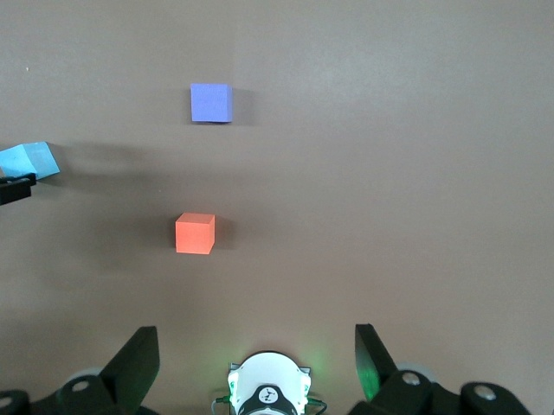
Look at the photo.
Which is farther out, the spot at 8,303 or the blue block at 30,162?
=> The spot at 8,303.
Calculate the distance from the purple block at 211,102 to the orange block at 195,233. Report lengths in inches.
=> Roughly 9.2 inches.
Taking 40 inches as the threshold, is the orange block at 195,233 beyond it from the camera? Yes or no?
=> No.
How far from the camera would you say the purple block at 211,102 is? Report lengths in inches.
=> Roughly 21.7 inches.
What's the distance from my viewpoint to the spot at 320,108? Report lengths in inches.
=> Roughly 23.9 inches.
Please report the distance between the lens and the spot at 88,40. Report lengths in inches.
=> Roughly 22.9 inches.
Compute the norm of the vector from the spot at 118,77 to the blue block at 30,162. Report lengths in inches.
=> Roughly 8.4 inches.
